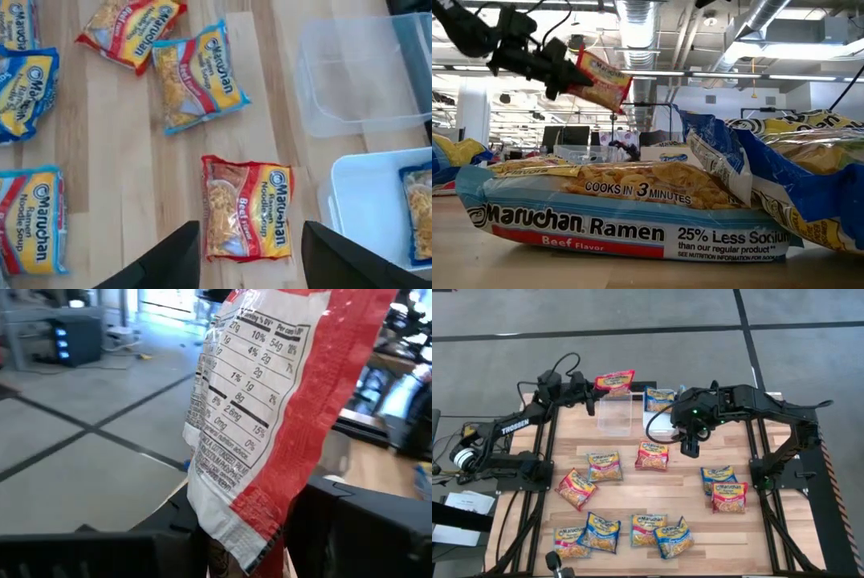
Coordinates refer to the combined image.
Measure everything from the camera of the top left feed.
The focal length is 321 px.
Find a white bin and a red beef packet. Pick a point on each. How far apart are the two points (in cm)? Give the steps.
White bin: pixel (367, 214), depth ≈ 43.0 cm
Red beef packet: pixel (247, 208), depth ≈ 40.0 cm
Gap in the image plane ≈ 16.5 cm
Depth gap = 43.0 − 40.0 = 3.0 cm
Straight-line distance = √(gap in the image plane² + depth gap²) = √(16.5² + 3.0²) = 16.8 cm
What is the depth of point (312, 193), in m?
0.44
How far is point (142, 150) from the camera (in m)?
0.45
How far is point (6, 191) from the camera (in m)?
0.39
